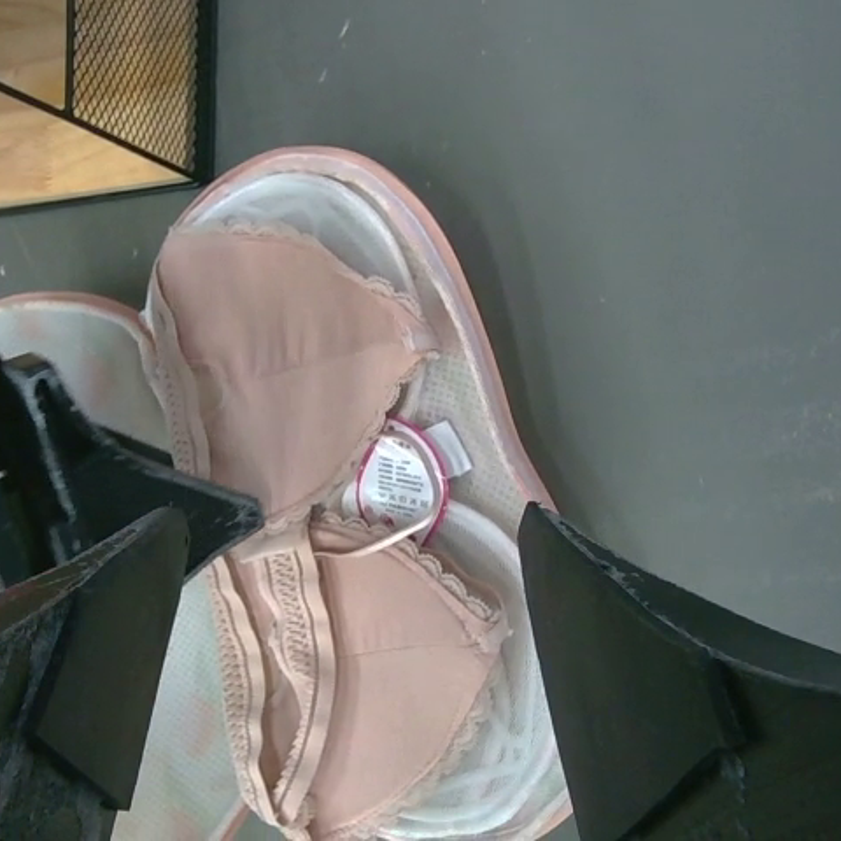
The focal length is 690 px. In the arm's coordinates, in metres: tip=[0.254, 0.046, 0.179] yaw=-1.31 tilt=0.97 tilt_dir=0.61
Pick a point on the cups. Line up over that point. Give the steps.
Cups: pixel (291, 368)
Where the gripper would land: (514, 481)
Offset right in the image ~ -0.091 m
Offset up in the image ~ 0.047 m
Image right, in the arm's axes = (cos(yaw), sin(yaw)) = (cos(-1.31), sin(-1.31)) = (0.258, -0.966)
Image up, in the arm's axes = (-sin(yaw), cos(yaw)) = (0.966, 0.258)
Move = offset right * image right + offset up * image up = -0.091 * (0.258, -0.966) + 0.047 * (0.966, 0.258) = (0.022, 0.100) m
Target = tip + move = (0.254, 0.046) + (0.022, 0.100) = (0.276, 0.146) m
Distance to move = sqrt(0.022**2 + 0.100**2) = 0.102 m
Lined up already (within 0.02 m)? 0.102 >= 0.02, so no
